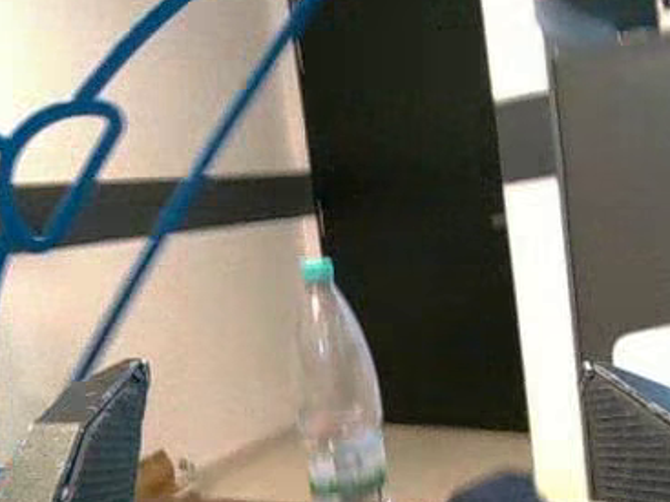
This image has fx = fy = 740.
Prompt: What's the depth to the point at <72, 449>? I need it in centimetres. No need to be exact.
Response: Around 8 centimetres.

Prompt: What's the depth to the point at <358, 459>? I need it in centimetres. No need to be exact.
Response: Around 64 centimetres.

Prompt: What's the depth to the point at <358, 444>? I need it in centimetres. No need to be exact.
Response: Around 64 centimetres.

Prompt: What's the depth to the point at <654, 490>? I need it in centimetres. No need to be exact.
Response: Around 9 centimetres.

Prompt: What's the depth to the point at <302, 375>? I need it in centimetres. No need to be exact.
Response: Around 66 centimetres.

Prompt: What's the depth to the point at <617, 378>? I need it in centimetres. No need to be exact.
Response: Around 10 centimetres.

